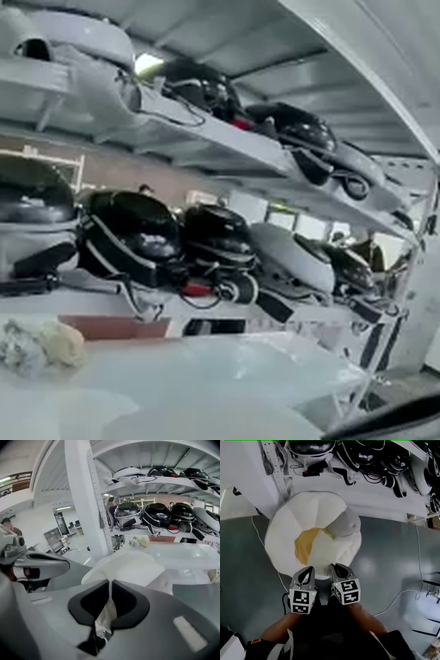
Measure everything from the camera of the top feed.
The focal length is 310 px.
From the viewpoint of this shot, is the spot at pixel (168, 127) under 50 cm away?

No.

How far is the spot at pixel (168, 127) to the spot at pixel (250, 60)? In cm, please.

71.4 cm.

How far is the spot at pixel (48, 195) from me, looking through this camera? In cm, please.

59.9 cm.

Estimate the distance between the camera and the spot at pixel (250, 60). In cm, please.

120.1 cm.

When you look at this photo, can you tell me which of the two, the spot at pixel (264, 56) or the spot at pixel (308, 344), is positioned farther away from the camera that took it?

The spot at pixel (308, 344).

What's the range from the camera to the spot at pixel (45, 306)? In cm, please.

52.6 cm.

